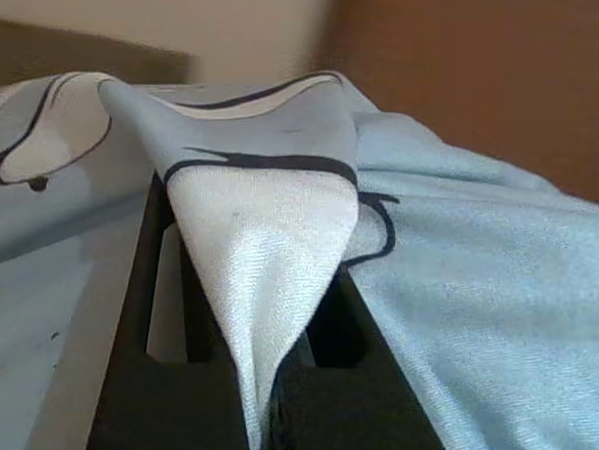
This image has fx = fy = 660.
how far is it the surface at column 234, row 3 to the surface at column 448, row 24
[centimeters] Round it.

About 23 centimeters.

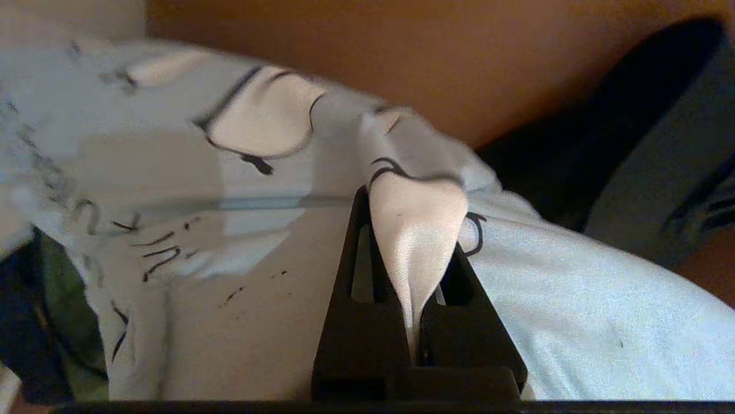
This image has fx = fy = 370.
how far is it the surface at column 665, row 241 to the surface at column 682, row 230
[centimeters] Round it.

About 2 centimeters.

